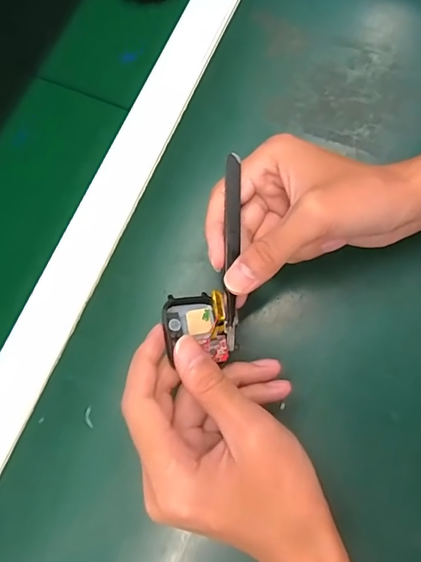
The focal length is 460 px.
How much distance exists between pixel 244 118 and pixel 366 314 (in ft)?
0.59

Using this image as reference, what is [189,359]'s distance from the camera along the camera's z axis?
0.834 ft

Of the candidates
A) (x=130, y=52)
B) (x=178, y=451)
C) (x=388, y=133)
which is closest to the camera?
(x=178, y=451)

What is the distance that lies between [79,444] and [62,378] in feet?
0.15

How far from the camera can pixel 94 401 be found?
0.33 metres

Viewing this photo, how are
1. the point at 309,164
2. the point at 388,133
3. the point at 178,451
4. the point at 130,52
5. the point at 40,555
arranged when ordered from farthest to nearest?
the point at 130,52 → the point at 388,133 → the point at 40,555 → the point at 309,164 → the point at 178,451

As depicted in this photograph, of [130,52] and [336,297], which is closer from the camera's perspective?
[336,297]

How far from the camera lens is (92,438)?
12.58 inches

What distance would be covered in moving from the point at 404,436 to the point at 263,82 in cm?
28.3

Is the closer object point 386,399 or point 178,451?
point 178,451

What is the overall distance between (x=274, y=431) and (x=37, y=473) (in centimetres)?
17.4

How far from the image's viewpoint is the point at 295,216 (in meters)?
0.25

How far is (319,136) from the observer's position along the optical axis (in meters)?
0.35

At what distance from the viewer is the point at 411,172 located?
0.877ft

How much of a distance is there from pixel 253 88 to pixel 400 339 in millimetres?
224

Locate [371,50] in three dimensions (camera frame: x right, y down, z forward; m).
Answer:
(0.136, -0.195, 0.369)

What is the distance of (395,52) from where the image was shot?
0.37 m

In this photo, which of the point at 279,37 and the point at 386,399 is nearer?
the point at 386,399

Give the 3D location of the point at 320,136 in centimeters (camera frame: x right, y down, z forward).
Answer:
(8.8, -11.5, 35.4)

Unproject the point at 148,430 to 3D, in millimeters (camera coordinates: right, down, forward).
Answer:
(-30, 72, 231)

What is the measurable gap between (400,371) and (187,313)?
0.15 metres

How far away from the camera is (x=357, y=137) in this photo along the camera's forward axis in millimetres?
353

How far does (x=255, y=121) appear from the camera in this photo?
0.36 m
